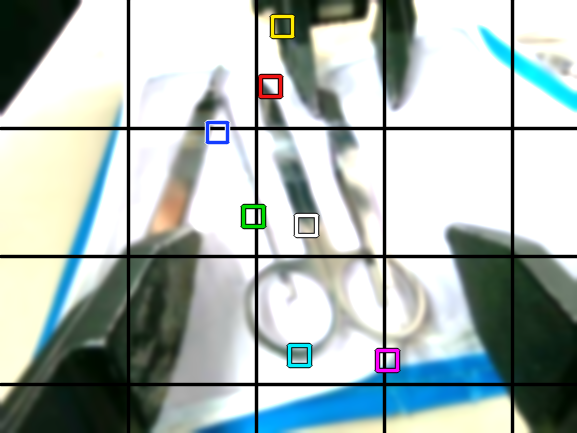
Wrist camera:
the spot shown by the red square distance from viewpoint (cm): 17
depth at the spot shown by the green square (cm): 12
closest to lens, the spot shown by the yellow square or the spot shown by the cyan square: spot shown by the cyan square
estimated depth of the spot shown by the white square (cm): 11
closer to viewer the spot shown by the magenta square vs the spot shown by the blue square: spot shown by the magenta square
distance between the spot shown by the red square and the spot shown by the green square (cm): 8
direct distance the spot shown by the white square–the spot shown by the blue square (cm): 6
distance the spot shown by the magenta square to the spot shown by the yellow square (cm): 14
